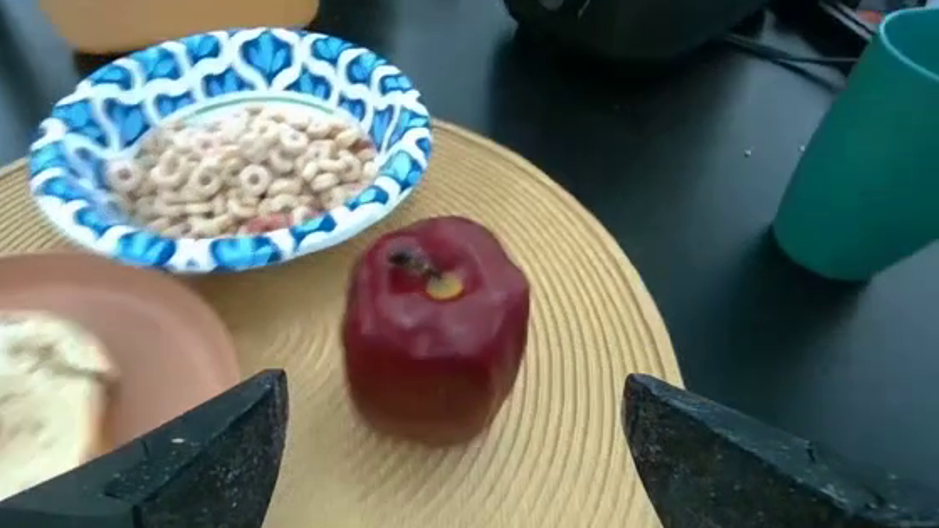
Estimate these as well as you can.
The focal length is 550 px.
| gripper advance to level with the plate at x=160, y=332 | 11cm. |
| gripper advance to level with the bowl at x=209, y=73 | 24cm. |
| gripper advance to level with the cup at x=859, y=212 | 14cm. |
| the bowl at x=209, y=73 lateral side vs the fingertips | Left. |
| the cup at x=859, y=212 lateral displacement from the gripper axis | 19cm right. |
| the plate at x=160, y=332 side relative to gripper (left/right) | Left. |
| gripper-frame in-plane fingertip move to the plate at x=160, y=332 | 12cm left, 4cm down. |
